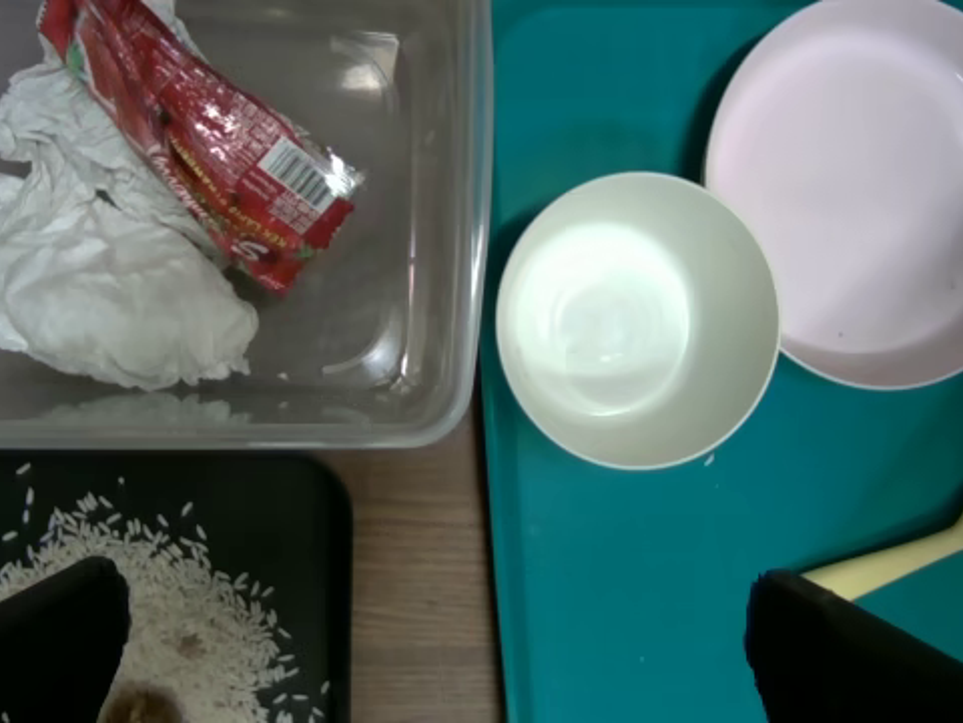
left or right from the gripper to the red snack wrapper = left
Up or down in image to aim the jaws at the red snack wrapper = up
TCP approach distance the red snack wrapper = 195 mm
